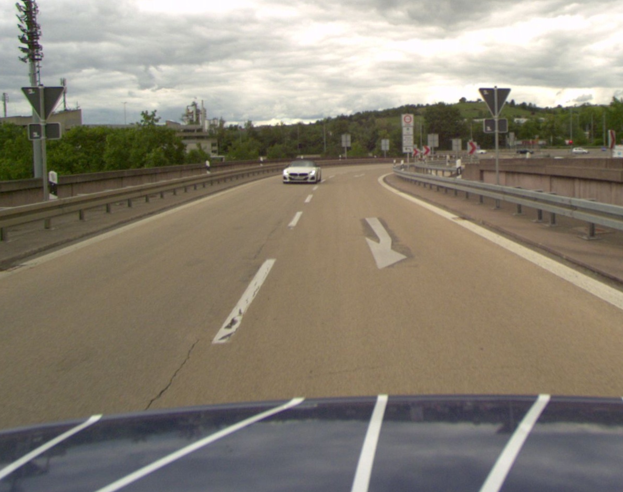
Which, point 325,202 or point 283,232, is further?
point 325,202

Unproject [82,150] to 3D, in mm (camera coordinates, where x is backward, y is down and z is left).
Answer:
(-47201, -9118, 20697)

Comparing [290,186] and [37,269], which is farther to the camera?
[290,186]

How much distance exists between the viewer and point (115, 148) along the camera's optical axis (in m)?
44.0

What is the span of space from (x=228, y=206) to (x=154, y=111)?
34.5m

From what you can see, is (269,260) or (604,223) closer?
(604,223)

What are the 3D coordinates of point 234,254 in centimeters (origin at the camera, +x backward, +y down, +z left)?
(-857, 10, 121)

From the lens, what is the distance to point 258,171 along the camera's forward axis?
122 feet

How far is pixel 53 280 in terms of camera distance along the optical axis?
24.9 feet

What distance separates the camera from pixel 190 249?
30.3 feet

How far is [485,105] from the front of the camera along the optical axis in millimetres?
10681

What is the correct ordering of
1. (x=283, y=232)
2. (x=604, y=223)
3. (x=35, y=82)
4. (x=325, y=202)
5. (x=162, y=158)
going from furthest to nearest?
1. (x=162, y=158)
2. (x=35, y=82)
3. (x=325, y=202)
4. (x=283, y=232)
5. (x=604, y=223)

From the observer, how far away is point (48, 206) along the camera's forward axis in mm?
10342

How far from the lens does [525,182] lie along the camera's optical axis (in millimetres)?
11534

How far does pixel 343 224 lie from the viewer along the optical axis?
36.8 ft

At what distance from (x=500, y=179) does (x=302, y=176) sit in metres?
13.8

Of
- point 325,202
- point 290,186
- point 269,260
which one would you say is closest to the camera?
point 269,260

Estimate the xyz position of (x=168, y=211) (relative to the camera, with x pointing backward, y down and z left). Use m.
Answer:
(-15.05, -1.10, 4.09)

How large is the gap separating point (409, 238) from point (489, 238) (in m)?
1.49

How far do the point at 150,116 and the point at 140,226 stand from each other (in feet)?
119

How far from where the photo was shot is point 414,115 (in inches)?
1218

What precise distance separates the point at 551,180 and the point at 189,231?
26.7 ft

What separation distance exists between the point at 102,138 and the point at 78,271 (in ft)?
145
